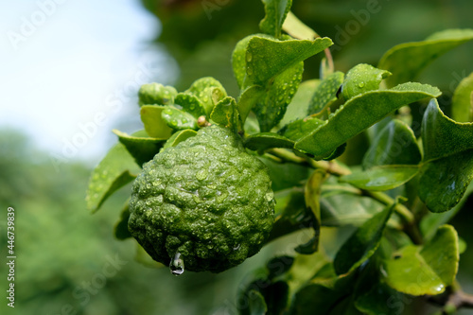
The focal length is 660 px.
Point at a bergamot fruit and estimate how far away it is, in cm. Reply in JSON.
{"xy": [202, 202], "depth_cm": 24.4}
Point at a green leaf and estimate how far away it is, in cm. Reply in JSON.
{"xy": [361, 116], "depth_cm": 24.0}
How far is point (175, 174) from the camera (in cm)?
24.7
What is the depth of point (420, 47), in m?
0.336
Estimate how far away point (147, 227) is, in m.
0.252
